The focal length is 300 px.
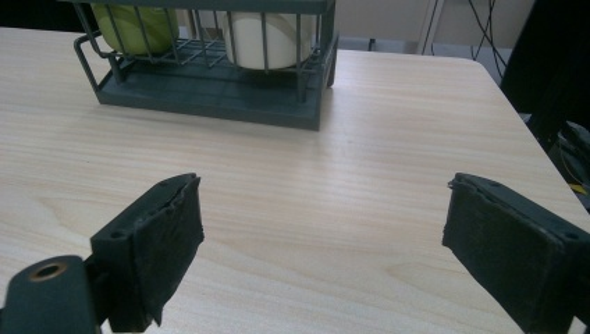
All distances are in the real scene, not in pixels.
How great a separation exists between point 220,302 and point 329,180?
0.110 m

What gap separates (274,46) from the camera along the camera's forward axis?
23.9cm

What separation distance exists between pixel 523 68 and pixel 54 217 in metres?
1.452

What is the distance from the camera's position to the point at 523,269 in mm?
69

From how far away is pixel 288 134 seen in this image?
0.871 ft

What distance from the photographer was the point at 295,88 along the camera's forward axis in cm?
28.3

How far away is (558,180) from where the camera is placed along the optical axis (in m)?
0.221

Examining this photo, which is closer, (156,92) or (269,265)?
(269,265)

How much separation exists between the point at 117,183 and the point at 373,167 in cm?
18.9

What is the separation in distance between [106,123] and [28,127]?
0.068 metres

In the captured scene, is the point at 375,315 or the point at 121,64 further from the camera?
the point at 121,64

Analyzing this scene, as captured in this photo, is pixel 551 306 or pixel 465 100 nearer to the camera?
pixel 551 306

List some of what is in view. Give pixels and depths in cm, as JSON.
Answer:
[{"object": "basket", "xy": [214, 89], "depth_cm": 28.9}, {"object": "tumbler", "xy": [269, 38], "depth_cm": 23.4}, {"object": "bottle", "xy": [135, 24], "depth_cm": 26.7}]

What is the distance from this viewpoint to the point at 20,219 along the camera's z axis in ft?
0.628

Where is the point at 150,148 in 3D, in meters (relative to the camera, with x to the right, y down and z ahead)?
(-0.119, -0.015, 0.250)

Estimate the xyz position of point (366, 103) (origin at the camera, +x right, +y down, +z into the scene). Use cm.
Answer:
(7.4, -6.5, 30.9)

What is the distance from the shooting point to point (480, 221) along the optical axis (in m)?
0.082

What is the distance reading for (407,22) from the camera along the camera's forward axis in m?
1.419
